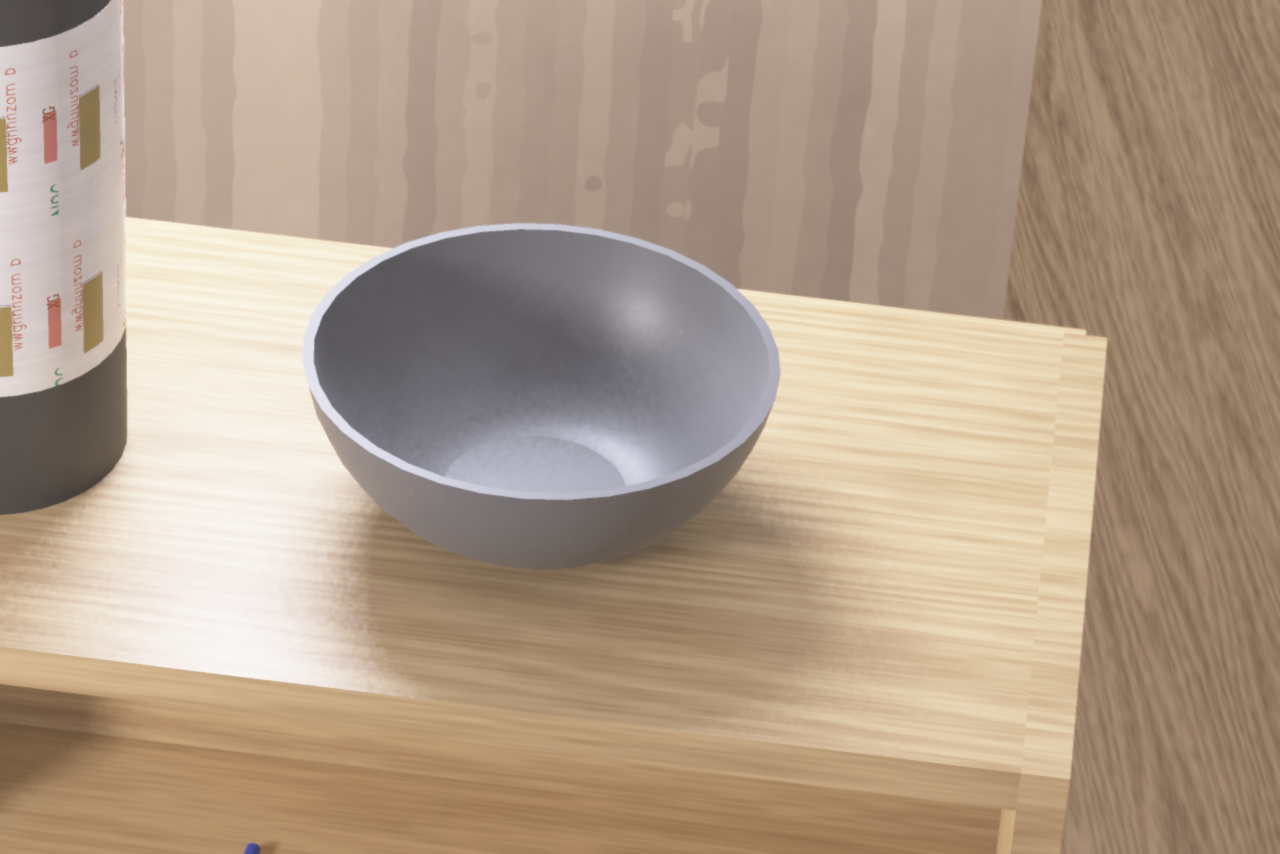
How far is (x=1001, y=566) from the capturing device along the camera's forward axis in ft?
4.243

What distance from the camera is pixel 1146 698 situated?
133.82 inches

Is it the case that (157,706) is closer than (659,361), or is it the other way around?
(659,361)

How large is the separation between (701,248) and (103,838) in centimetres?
59.0

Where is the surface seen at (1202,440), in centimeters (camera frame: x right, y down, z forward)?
(44.0, 1.1, 366.2)

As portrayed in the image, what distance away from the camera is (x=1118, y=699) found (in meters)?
3.396

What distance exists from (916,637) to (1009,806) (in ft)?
0.199

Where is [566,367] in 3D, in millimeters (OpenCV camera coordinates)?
(-21, -17, 1333)

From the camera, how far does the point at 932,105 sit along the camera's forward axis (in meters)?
1.967

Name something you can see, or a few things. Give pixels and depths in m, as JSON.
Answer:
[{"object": "bowl", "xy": [539, 389], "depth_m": 1.332}]

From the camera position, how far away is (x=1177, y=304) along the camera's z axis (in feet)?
12.514

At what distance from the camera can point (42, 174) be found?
1.228 m

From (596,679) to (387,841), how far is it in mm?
264

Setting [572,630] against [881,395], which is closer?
[572,630]

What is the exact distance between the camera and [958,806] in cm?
149.6

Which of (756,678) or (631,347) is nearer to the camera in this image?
(756,678)

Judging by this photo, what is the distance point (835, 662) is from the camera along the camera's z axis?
1255 mm

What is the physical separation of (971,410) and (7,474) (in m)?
0.279
